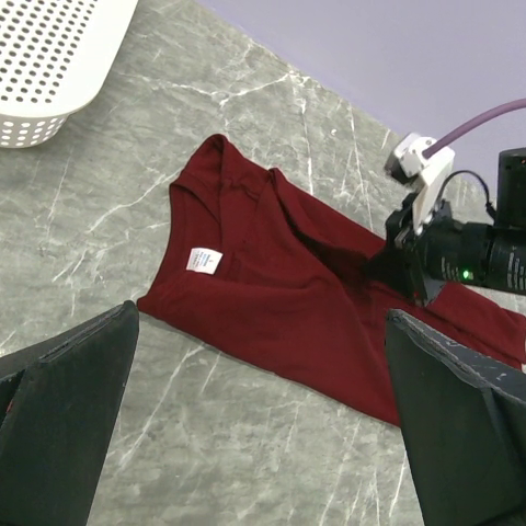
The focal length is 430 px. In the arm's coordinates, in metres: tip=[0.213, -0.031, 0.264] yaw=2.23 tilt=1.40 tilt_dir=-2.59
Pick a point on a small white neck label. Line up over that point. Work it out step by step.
Small white neck label: at (204, 260)
Going straight down, the gripper lands at: (91, 411)
Gap right in the image ≈ 0.073 m
Gap up in the image ≈ 0.152 m
Image right, in the arm's axes = (cos(yaw), sin(yaw)) = (cos(2.23), sin(2.23)) = (-0.612, 0.790)
Image up, in the arm's axes = (-sin(yaw), cos(yaw)) = (-0.790, -0.612)
Move = gap right · image right + gap up · image up = 0.073 · (-0.612, 0.790) + 0.152 · (-0.790, -0.612) = (-0.165, -0.035) m
Target = tip + move = (0.213, -0.031) + (-0.165, -0.035) = (0.048, -0.066) m
Length of the move = √((-0.165)² + (-0.035)²) = 0.169 m
Lined up before the move (within 0.02 m)? 0.169 ≥ 0.02, so no
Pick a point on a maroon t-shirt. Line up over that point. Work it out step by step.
Maroon t-shirt: at (286, 304)
Going straight down, the gripper lands at: (91, 411)
Gap right in the image ≈ 0.173 m
Gap up in the image ≈ 0.129 m
Image right, in the arm's axes = (cos(yaw), sin(yaw)) = (cos(2.23), sin(2.23)) = (-0.612, 0.790)
Image up, in the arm's axes = (-sin(yaw), cos(yaw)) = (-0.790, -0.612)
Move = gap right · image right + gap up · image up = 0.173 · (-0.612, 0.790) + 0.129 · (-0.790, -0.612) = (-0.208, 0.058) m
Target = tip + move = (0.213, -0.031) + (-0.208, 0.058) = (0.005, 0.027) m
Length of the move = √((-0.208)² + 0.058²) = 0.216 m
Lined up before the move (within 0.02 m)? 0.216 ≥ 0.02, so no
